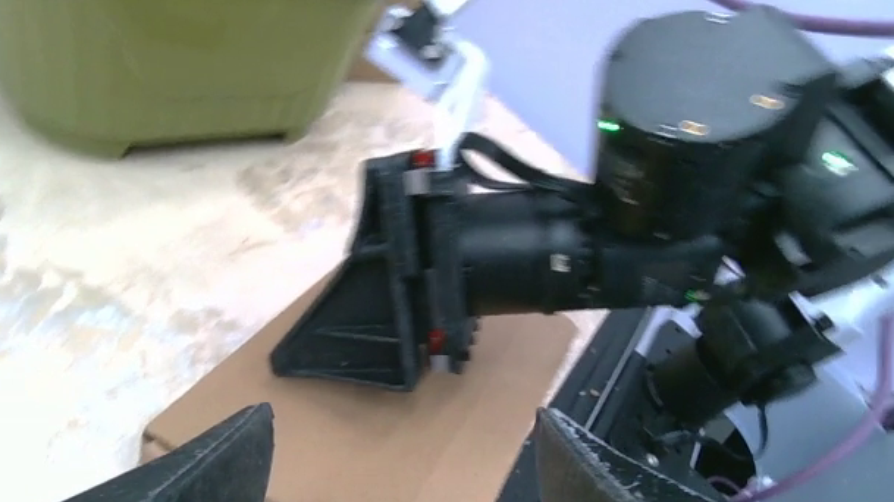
* **the olive-green plastic bin @ 116,59 side relative to gripper (left/right):** left
* **remaining stroke from the gripper tips to the plain brown cardboard paper box @ 386,480 (centimeters):** 4
* **the plain brown cardboard paper box @ 386,480 left/right of gripper:** left
